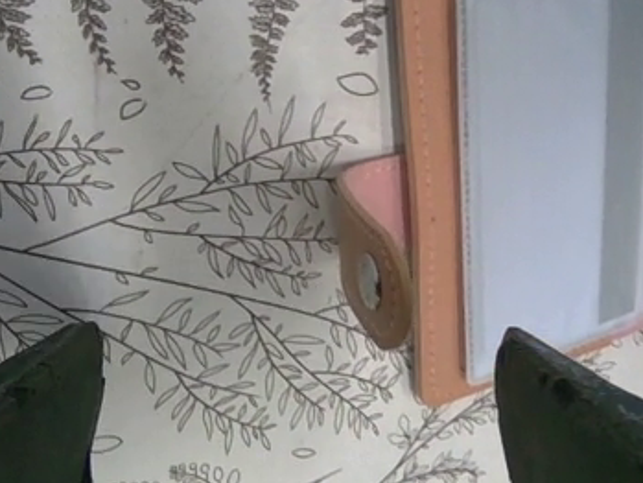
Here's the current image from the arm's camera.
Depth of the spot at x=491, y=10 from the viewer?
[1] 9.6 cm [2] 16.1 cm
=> [2]
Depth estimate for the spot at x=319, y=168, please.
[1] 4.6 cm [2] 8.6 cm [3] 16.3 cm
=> [3]
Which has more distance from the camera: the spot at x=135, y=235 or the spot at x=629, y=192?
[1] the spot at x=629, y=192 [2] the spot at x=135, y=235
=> [1]
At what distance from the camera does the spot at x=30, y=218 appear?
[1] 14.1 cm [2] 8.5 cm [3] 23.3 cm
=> [1]
